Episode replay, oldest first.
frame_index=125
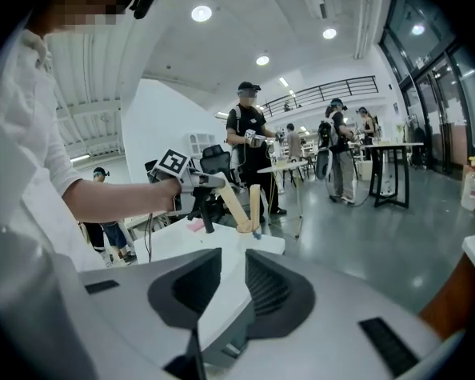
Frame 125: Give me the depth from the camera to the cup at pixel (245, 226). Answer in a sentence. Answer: It's roughly 36 cm from the lens.
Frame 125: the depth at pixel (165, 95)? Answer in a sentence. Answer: It's about 246 cm away.
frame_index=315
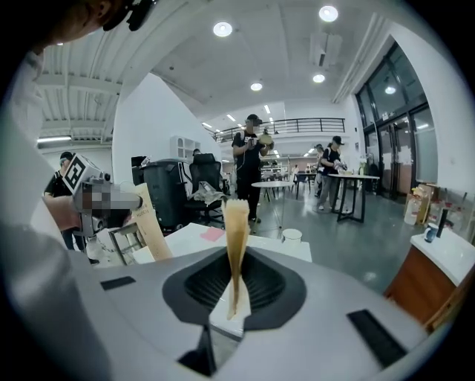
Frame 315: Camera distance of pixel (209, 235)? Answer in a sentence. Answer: It's 58 cm away.
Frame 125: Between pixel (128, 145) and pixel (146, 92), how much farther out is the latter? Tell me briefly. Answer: By about 64 cm.
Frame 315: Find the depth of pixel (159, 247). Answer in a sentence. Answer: Its depth is about 19 cm.
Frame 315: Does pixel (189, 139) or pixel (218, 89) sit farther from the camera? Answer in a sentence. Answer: That's pixel (218, 89).
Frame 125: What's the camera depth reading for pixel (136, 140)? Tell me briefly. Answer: Roughly 151 cm from the viewpoint.
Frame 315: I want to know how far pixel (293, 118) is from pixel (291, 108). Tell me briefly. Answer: Approximately 64 cm.
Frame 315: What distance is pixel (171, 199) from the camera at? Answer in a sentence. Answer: I'd estimate 138 cm.
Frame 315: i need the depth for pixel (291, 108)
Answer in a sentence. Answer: I'd say 504 cm.
